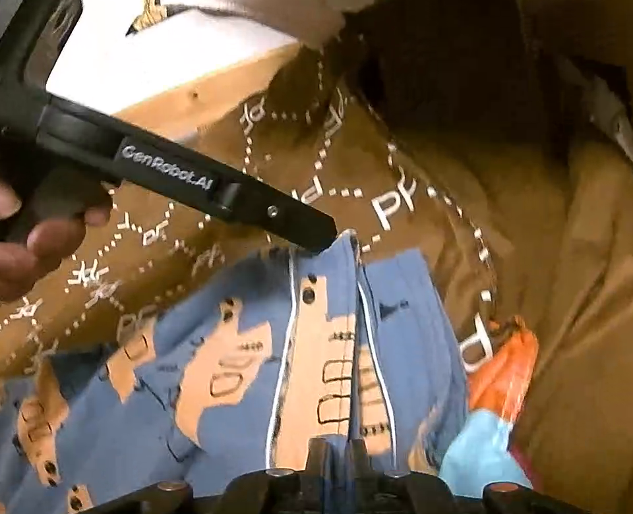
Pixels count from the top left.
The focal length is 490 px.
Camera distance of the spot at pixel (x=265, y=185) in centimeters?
20.8 centimetres
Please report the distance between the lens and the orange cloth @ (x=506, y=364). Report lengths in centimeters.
16.6 centimetres
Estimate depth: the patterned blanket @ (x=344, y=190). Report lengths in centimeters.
29.5 centimetres
